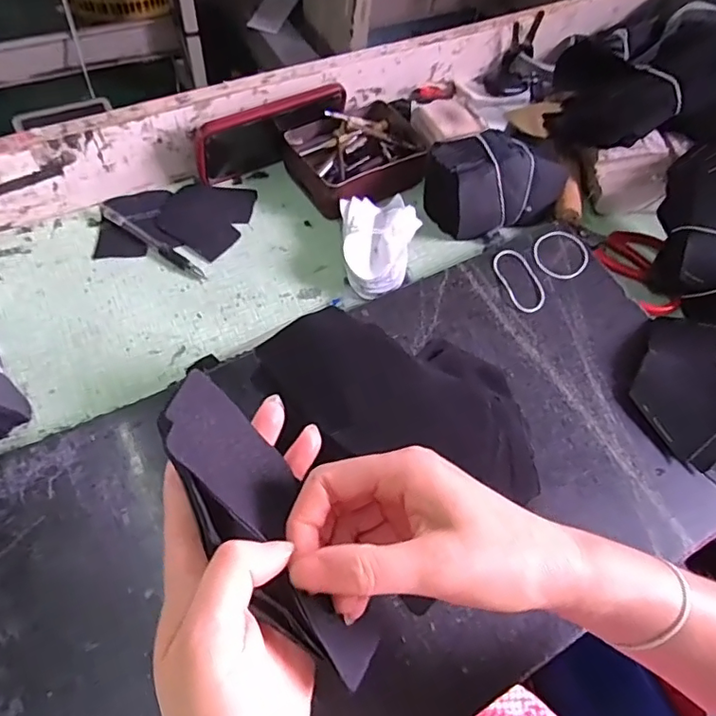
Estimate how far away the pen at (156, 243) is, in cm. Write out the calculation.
Edge pixels: (99, 207), (205, 279)
Actual size parallel to the image plane ≈ 11.8 cm
Size in pixels = √((205 - 99)² + (279 - 207)²) = 128 px
Focal length ≈ 550 px
Distance = focal length × actual size / size in pixels = 550 × 11.8 / 128 = 50.7 cm
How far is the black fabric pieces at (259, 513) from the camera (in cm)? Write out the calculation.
Edge pixels: (183, 379), (358, 686)
Actual size parallel to the image plane ≈ 16.5 cm
Size in pixels = √((358 - 183)² + (686 - 379)²) = 353 px
Distance = focal length × actual size / size in pixels = 550 × 16.5 / 353 = 25.7 cm
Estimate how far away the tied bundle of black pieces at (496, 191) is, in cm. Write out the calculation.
Edge pixels: (423, 177), (568, 177)
Actual size parallel to the image plane ≈ 14.3 cm
Size in pixels = 568 - 423 = 145 px
Distance = focal length × actual size / size in pixels = 550 × 14.3 / 145 = 54.2 cm
